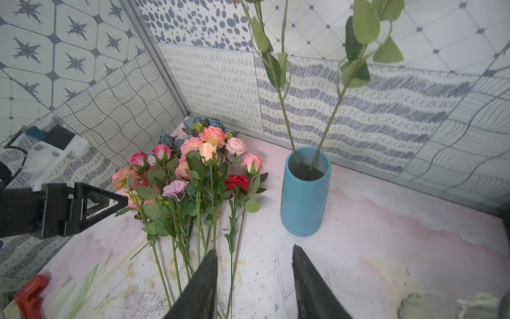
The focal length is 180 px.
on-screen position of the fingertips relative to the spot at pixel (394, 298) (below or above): above
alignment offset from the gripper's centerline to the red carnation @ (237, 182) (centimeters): left: 4, down: 18
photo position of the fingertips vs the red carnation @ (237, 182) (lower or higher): lower
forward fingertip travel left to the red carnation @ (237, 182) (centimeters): 33
